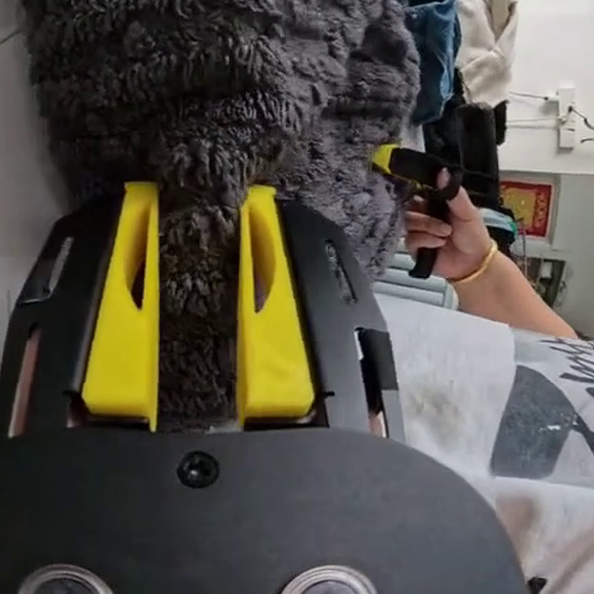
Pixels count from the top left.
**Question:** Can you tell how far the spot at (x=273, y=241) is from the camera? Use metres. Digits only.
**Answer:** 0.097

**Question:** What's the distance to the gray pants near (x=192, y=28) from the camera position? Use metres. Digits only.
**Answer:** 0.075

**Question:** Compute the norm of the vector from the spot at (x=180, y=21) to the gray pants near (x=192, y=28). Use metres. Digits only.
**Answer:** 0.004

**Question:** What's the spatial distance between the spot at (x=232, y=75) and the spot at (x=109, y=15)? Use metres. Digits only.
**Answer:** 0.040

**Question:** What is the distance between the camera and the spot at (x=320, y=371)? Use metres. Digits only.
**Answer:** 0.077

**Question:** what is distance of the spot at (x=232, y=75) to the camera
Use metres. Digits only.
**Answer:** 0.083

**Question:** At what distance from the camera does the spot at (x=180, y=21) appear? Use metres. Digits only.
**Answer:** 0.074

